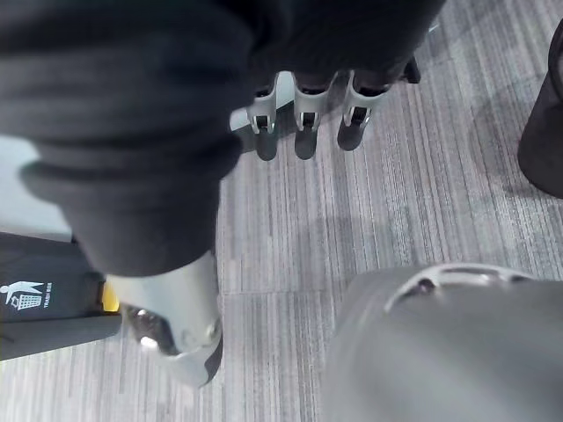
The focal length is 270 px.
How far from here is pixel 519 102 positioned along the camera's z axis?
1.663 feet

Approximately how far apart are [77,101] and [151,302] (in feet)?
0.142

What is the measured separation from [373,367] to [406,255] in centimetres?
39.0

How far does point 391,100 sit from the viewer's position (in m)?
0.634

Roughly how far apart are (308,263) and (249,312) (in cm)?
20.9

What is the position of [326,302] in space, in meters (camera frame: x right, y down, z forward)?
(0.119, 0.191, 0.610)

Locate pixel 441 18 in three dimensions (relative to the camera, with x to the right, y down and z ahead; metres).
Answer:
(0.384, -0.463, 0.612)

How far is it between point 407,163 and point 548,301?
0.495 meters

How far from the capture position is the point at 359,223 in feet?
2.002

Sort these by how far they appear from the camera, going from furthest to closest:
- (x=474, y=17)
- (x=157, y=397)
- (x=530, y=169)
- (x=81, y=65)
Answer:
(x=157, y=397) → (x=474, y=17) → (x=530, y=169) → (x=81, y=65)

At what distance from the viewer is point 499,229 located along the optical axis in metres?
0.483

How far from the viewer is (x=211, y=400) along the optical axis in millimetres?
696

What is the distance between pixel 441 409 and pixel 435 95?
62.8cm

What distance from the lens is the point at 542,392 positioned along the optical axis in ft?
0.448

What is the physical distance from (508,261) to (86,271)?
106.8 cm

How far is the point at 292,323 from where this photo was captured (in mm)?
640

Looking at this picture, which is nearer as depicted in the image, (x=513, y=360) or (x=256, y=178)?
(x=513, y=360)

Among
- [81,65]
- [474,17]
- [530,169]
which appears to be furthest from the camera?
[474,17]

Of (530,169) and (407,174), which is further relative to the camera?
(407,174)

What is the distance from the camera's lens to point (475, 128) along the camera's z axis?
535 mm

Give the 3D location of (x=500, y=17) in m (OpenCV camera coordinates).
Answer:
(0.476, -0.426, 0.549)

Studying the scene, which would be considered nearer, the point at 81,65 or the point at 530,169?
the point at 81,65

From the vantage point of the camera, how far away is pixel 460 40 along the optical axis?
1.913ft
